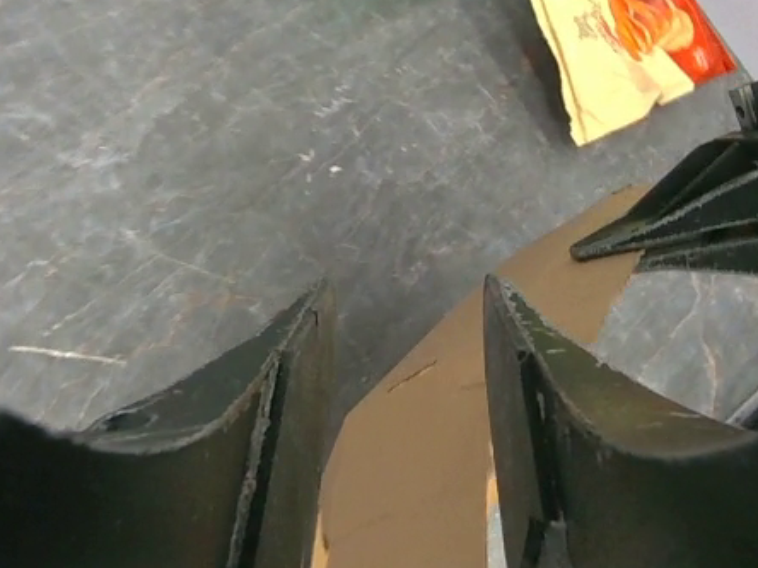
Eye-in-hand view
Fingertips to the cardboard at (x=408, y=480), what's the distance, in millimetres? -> roughly 116mm
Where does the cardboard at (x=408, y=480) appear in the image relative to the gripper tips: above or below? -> below
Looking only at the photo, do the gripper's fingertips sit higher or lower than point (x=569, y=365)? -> higher
